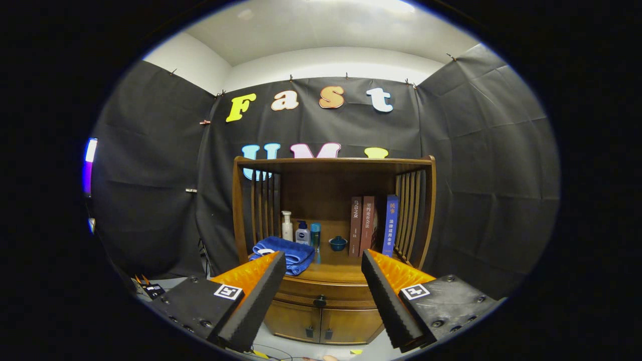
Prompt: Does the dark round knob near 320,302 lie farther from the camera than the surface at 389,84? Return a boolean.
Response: false

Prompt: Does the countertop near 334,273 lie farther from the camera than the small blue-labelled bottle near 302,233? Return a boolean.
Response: false

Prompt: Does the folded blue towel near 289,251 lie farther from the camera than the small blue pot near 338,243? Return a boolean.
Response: false

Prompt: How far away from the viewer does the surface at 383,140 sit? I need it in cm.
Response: The depth is 101 centimeters.

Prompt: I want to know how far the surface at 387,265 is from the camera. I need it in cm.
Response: Maybe 11 centimeters.

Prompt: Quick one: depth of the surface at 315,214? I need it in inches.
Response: That's 30 inches.

